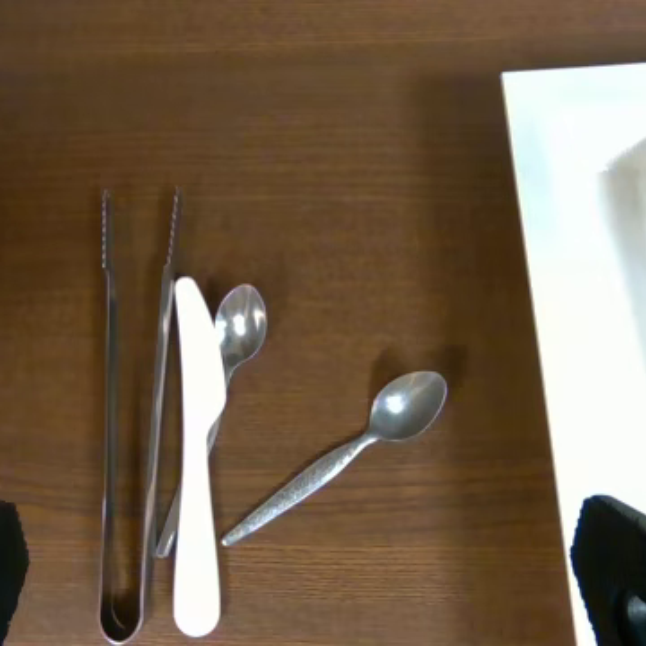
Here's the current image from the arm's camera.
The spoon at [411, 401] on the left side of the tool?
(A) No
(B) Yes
A
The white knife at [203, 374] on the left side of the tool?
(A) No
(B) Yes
B
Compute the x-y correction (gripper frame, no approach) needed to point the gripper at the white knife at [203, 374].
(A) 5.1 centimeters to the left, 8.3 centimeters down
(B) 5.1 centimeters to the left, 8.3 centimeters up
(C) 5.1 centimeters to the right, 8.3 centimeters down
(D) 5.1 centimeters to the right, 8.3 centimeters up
A
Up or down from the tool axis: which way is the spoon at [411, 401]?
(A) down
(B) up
A
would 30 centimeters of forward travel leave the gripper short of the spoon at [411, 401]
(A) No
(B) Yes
A
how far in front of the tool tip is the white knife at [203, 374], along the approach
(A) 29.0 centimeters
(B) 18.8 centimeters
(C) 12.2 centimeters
B
